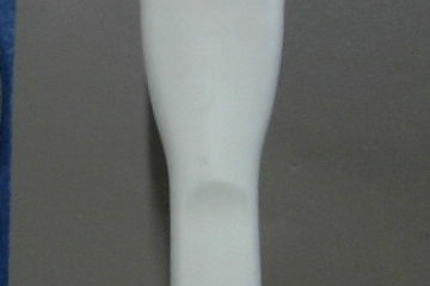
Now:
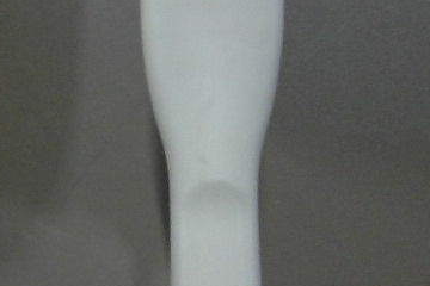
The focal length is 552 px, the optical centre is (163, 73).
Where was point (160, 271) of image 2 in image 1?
out of view
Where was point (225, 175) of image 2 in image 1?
moved
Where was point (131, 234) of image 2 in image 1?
out of view
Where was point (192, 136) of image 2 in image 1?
moved
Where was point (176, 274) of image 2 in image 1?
moved
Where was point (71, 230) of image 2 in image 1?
out of view
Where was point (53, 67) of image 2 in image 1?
out of view
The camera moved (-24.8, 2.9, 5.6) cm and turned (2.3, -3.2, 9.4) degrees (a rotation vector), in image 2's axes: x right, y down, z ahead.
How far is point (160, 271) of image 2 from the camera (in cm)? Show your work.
Same point in image 1: out of view, so can't triangulate
Depth ≈ 22.7 cm
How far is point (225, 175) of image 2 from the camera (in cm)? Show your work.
Same point in image 1: it moved, so can't triangulate
Depth ≈ 12.3 cm
